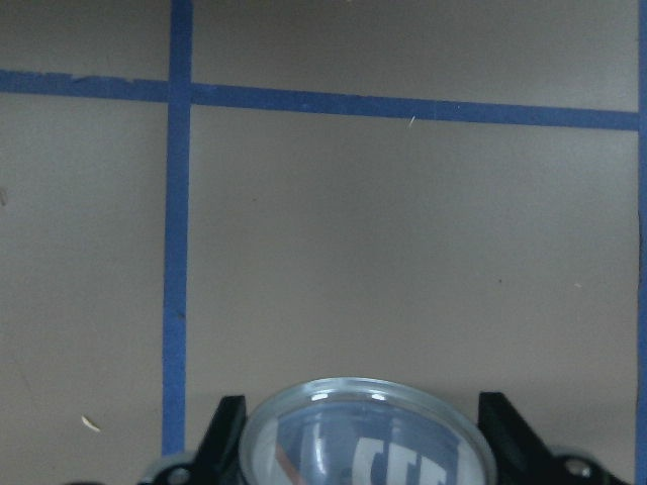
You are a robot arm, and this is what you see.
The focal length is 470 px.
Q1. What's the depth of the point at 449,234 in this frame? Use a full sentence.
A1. The distance from the camera to the point at 449,234 is 234mm.

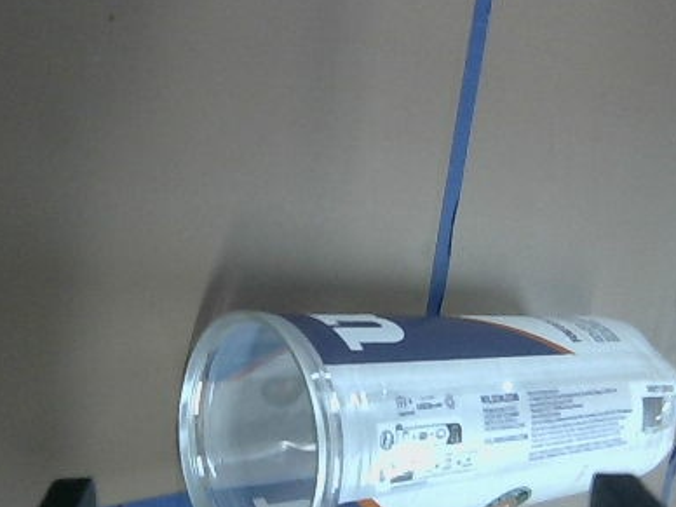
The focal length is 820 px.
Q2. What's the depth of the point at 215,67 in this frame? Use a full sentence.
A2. The distance from the camera to the point at 215,67 is 262mm.

